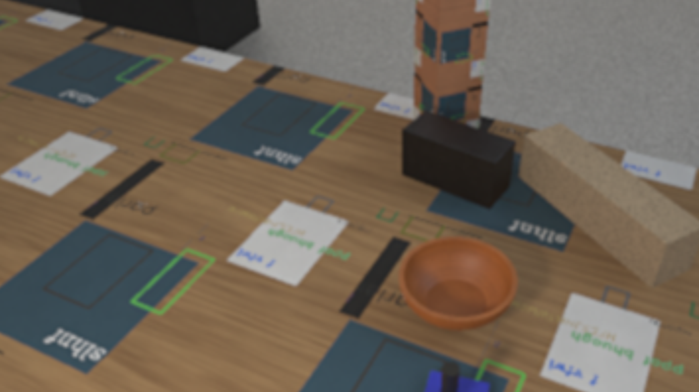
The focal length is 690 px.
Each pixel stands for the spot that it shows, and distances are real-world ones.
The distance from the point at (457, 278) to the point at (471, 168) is 12.2 cm.
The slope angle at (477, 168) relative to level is 89°.
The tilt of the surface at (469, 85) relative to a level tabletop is 90°.
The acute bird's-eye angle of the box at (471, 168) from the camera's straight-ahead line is 51°.
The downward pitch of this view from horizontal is 38°.
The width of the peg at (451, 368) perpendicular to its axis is 1.3 cm.
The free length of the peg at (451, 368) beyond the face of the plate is 3.8 cm.
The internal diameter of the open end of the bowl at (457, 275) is 9.1 cm.
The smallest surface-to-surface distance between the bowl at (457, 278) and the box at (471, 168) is 8.5 cm.
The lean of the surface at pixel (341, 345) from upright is 90°.
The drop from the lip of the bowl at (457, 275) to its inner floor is 3.1 cm.
